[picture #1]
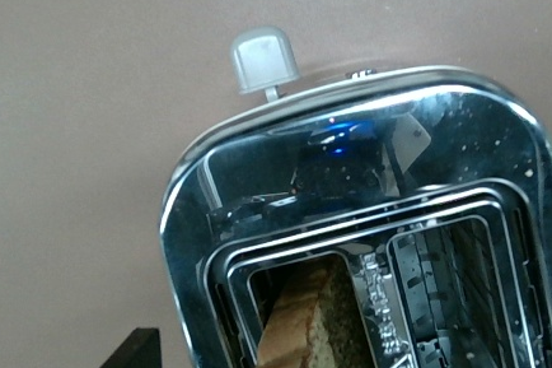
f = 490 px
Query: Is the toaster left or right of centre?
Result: right
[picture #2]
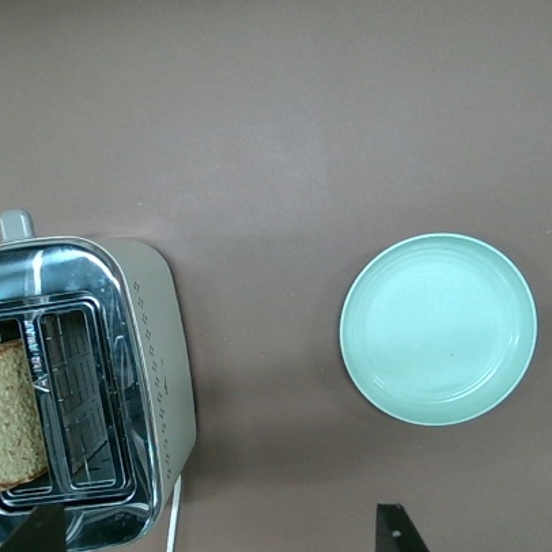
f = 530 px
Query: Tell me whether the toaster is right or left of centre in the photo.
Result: left
